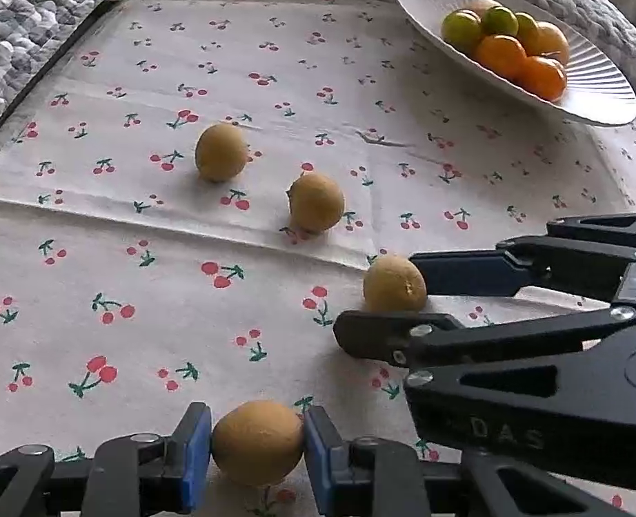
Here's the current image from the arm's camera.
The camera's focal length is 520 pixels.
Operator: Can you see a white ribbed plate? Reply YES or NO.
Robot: YES
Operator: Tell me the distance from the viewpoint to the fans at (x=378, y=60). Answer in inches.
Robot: No fans in view, so I can't say.
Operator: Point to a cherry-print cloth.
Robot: (x=105, y=267)
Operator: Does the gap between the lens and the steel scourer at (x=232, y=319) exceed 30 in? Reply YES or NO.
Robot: The camera can't see the steel scourer from here.
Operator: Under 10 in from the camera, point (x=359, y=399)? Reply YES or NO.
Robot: YES
